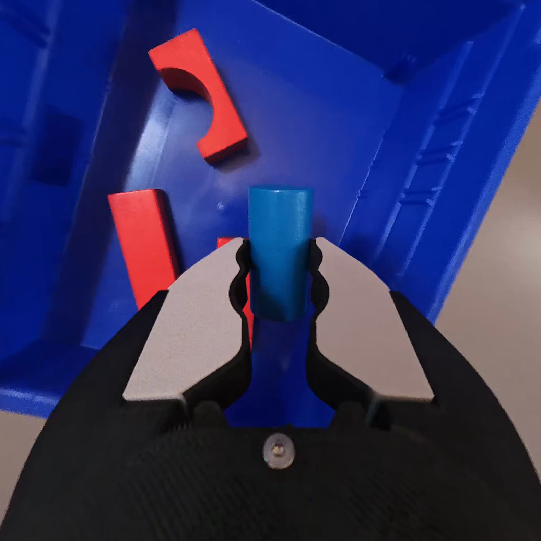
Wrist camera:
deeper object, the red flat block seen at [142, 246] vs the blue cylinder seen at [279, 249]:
The red flat block.
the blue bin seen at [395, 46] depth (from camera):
164 mm.
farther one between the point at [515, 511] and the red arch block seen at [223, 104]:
The red arch block seen at [223, 104].
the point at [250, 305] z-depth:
136 mm.
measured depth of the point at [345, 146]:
196 mm.
